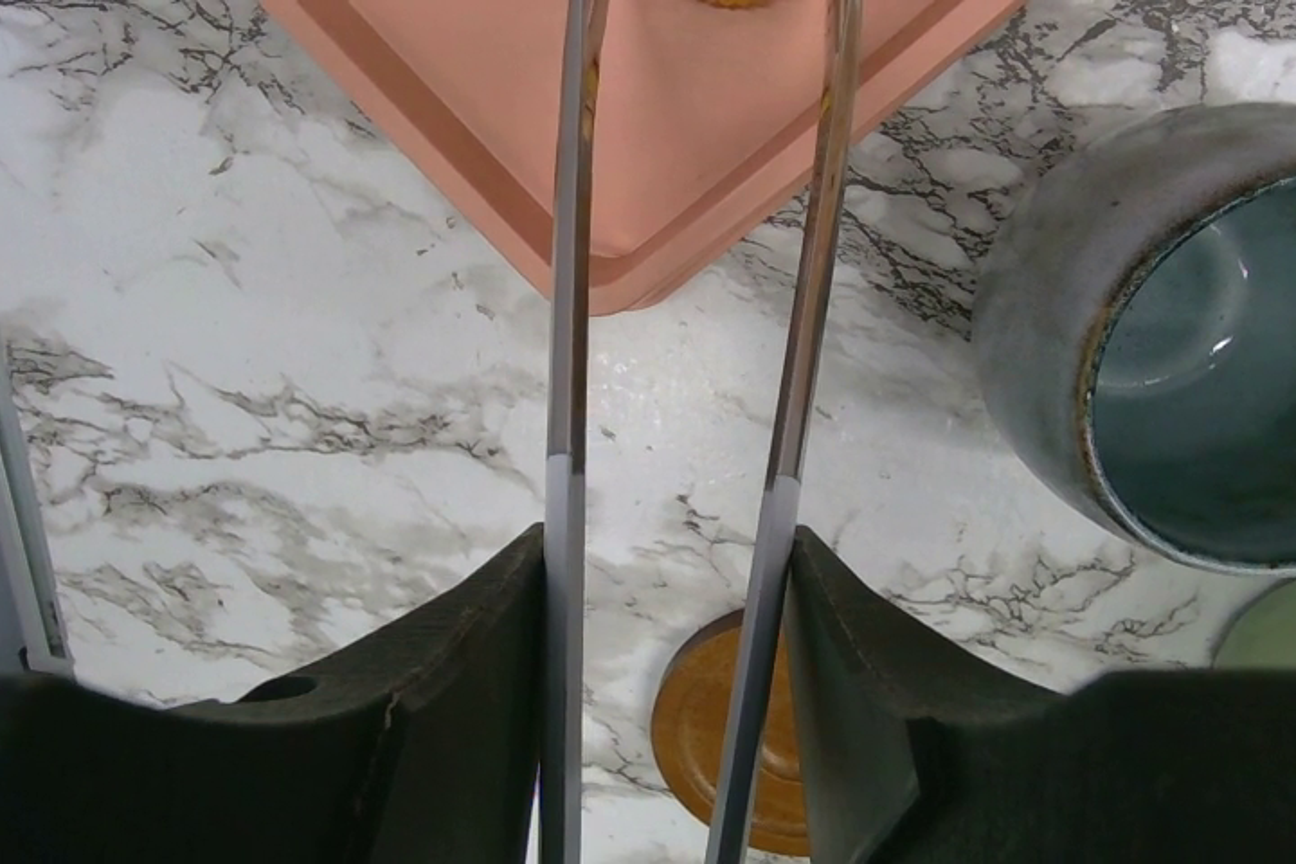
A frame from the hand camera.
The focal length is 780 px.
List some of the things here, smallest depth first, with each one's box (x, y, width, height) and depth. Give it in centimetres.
- pink tray: [265, 0, 756, 315]; 20.0 cm
- brown round coaster: [652, 612, 156, 245]; 28.0 cm

